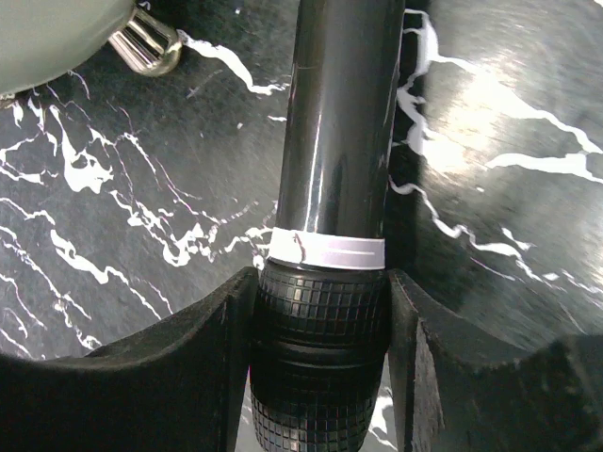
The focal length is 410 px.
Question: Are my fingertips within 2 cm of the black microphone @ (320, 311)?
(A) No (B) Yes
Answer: (A) No

